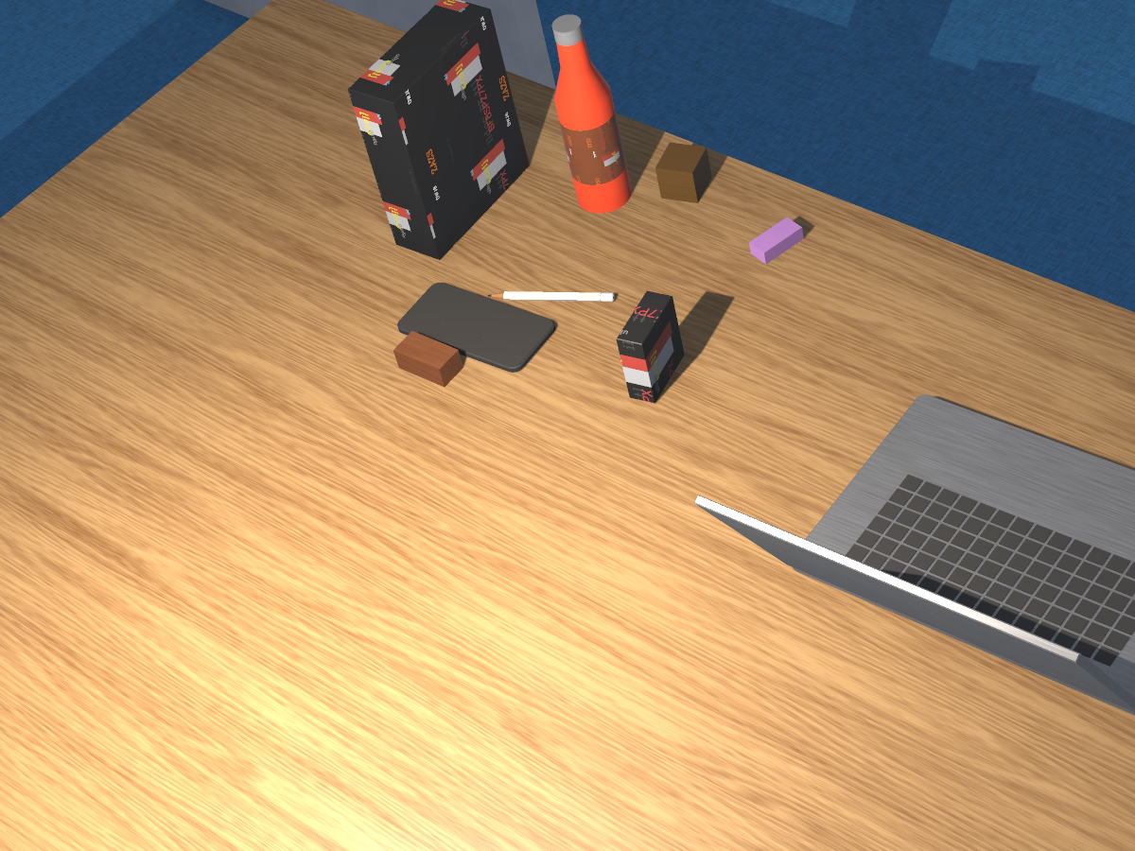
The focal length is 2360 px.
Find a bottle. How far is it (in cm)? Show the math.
Position in the image: (588, 124)
Edges: (559, 119), (614, 107)
Span in the image = sqrt((614 - 559)^2 + (119 - 107)^2) = 56 px
Actual span ≈ 5.8 cm
Depth = focal length * actual span / span in the image = 2360 * 5.8 / 56 = 244.4 cm
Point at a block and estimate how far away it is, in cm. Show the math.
Position in the image: (683, 172)
Edges: (680, 200), (687, 144)
Span in the image = sqrt((687 - 680)^2 + (200 - 144)^2) = 56 px
Actual span ≈ 6.0 cm
Depth = focal length * actual span / span in the image = 2360 * 6.0 / 56 = 252.9 cm
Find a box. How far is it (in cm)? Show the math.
Position in the image: (650, 346)
Edges: (641, 301), (660, 394)
Span in the image = sqrt((660 - 641)^2 + (394 - 301)^2) = 95 px
Actual span ≈ 9.5 cm
Depth = focal length * actual span / span in the image = 2360 * 9.5 / 95 = 236.0 cm
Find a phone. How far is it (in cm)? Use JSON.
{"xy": [478, 326], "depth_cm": 243.8}
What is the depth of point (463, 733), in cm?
208.8
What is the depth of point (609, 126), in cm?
246.7
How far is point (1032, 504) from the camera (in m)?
2.135
